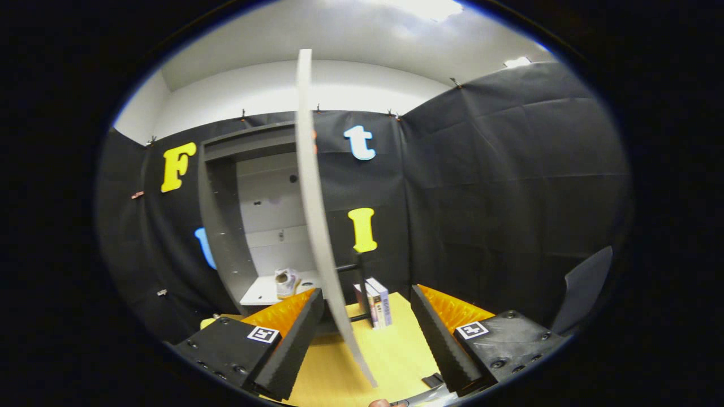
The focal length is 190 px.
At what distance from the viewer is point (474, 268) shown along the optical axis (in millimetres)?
828

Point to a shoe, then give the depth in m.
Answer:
(286, 282), 0.544 m

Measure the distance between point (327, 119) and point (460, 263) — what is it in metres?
1.340

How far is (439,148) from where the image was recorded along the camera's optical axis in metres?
0.998

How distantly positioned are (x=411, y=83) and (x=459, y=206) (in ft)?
5.175

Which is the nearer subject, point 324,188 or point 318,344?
point 318,344

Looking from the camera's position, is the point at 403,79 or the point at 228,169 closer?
the point at 228,169

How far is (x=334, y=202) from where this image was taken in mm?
1116

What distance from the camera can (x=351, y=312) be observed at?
801 millimetres

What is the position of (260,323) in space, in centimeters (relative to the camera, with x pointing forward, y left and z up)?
(7.9, 6.6, -8.0)

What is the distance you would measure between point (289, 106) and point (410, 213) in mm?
1242

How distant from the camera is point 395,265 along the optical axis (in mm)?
1290

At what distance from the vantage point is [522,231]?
0.573m

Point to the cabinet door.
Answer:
(314, 215)

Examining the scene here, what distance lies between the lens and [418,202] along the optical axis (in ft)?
4.160

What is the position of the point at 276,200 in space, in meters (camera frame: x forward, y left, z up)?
(0.719, 0.385, 0.049)

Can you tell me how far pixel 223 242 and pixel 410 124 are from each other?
1403 mm

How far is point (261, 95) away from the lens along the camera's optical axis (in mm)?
891
